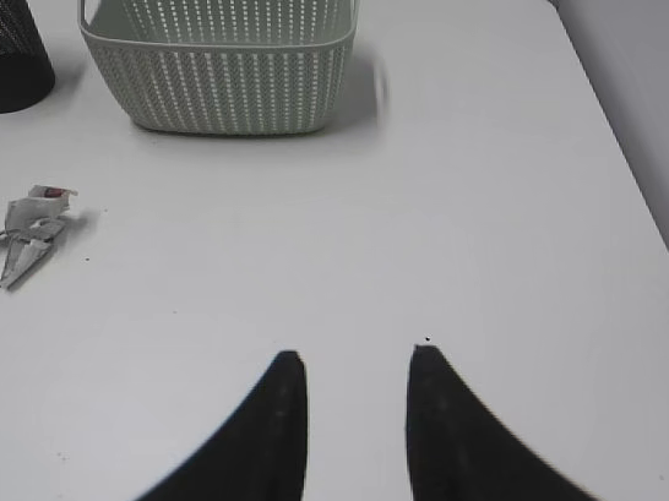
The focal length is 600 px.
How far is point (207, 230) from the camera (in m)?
0.436
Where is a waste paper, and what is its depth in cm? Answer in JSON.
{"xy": [20, 233], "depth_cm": 40.7}
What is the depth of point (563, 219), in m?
0.456
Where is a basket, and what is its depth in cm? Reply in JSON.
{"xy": [223, 69], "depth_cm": 43.8}
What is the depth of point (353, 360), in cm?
37.4
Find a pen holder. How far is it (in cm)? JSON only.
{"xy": [6, 55], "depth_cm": 48.3}
